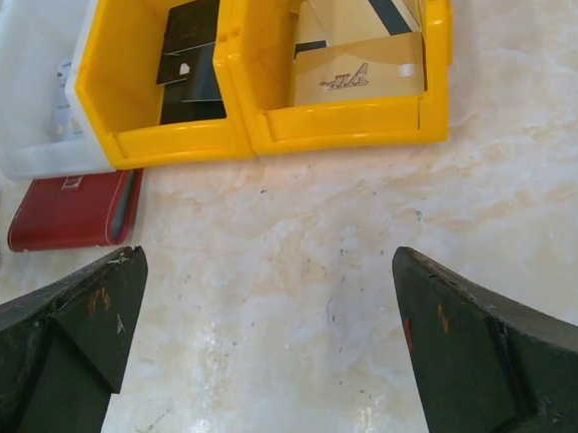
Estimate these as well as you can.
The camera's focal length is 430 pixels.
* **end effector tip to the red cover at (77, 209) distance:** 0.238m
